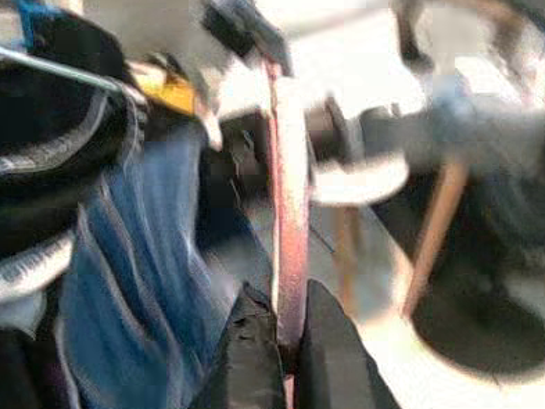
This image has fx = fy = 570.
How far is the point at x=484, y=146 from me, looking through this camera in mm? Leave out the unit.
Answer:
343
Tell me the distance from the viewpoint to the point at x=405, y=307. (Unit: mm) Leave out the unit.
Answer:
1229
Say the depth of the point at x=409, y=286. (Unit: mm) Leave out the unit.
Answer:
1259
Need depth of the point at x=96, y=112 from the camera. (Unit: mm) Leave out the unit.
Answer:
489
